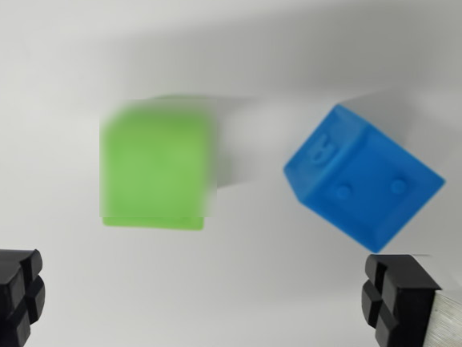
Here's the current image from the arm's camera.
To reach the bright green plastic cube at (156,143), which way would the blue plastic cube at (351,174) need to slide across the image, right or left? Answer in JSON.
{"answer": "left"}

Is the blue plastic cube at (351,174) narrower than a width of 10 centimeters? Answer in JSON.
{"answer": true}

